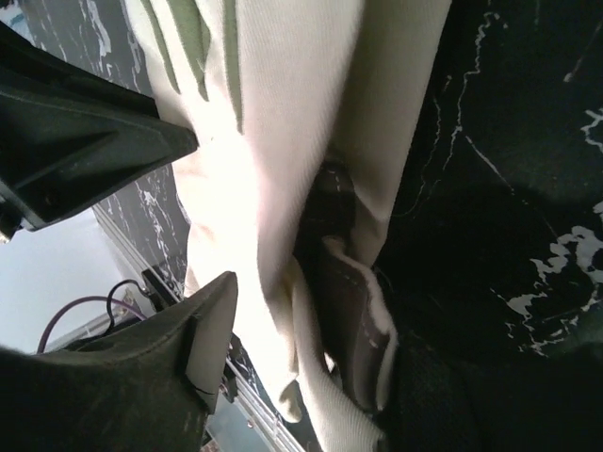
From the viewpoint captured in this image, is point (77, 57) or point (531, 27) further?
point (77, 57)

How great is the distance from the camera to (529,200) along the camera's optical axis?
8.7 cm

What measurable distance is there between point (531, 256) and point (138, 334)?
0.097 metres

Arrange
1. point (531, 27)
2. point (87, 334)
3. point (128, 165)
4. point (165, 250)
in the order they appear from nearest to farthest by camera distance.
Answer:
point (531, 27) → point (128, 165) → point (165, 250) → point (87, 334)

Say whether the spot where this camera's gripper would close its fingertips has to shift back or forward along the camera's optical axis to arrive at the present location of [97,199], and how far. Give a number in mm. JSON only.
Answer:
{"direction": "forward", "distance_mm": 32}

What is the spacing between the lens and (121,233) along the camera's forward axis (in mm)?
528

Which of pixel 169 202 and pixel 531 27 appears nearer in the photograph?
pixel 531 27

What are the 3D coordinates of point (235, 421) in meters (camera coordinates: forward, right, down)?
(0.490, -0.090, 0.256)

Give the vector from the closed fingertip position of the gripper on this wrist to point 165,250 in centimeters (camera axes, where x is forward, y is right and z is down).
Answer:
(23.0, -13.8, 0.2)

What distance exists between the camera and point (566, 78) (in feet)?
0.235

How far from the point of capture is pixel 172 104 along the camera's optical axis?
17.4 centimetres

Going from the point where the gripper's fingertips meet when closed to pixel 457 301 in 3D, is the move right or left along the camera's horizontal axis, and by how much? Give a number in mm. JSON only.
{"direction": "right", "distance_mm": 52}

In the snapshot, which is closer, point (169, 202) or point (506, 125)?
point (506, 125)

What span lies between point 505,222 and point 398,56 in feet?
0.162

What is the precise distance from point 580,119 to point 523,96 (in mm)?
12

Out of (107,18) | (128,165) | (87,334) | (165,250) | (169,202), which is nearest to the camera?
(128,165)

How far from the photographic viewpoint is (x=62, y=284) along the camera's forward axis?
66.1cm

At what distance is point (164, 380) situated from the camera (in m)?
0.074

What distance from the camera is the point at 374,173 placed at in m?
0.110

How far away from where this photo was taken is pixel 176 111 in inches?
6.92

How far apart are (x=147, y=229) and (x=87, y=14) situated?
210 millimetres

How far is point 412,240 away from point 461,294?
2.2cm

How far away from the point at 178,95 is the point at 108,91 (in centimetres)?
3.8

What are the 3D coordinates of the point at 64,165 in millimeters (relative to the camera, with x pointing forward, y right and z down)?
(164, -107, -29)

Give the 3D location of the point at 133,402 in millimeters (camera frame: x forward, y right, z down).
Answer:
(60, -28, 28)

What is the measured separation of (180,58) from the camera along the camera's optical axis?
0.153 metres

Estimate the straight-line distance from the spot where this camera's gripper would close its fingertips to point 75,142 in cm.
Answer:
11.5
